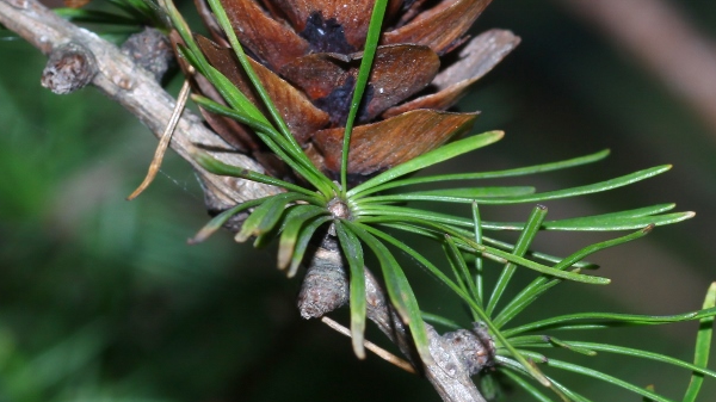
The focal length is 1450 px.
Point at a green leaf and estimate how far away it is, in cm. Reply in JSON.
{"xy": [532, 195], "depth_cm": 9.5}
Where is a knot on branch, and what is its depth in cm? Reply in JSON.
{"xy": [323, 282], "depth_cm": 9.6}
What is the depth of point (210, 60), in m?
0.100
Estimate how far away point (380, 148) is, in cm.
9.8
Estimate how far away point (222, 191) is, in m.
0.098
